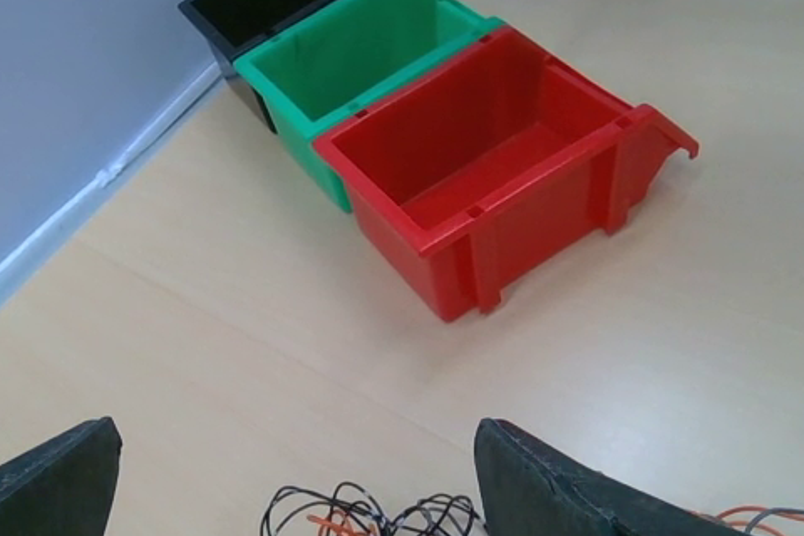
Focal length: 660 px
- the red plastic bin at pixel [496, 158] forward offset from fingertips along the approach axis: 302 mm
- end effector lateral offset to the red plastic bin at pixel [496, 158]: 126 mm to the right
